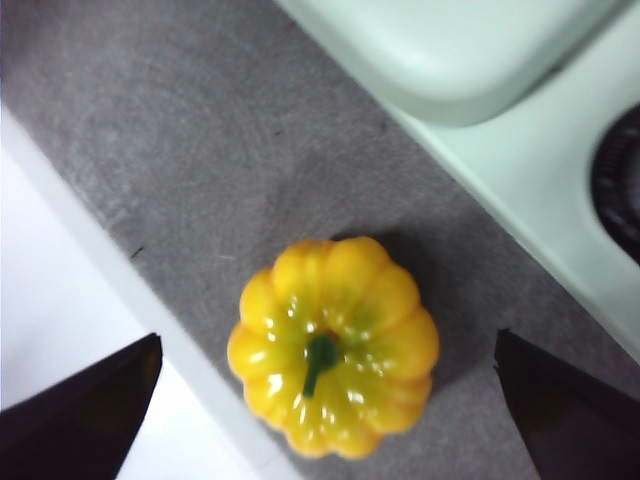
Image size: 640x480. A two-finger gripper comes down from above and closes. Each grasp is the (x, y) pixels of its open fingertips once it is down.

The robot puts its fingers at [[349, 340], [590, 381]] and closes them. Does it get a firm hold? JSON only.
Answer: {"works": false, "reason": "finger_hits_object"}

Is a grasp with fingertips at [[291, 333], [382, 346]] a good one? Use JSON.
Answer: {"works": false, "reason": "too_narrow"}

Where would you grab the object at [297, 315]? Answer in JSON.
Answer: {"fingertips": [[266, 253], [413, 429]]}

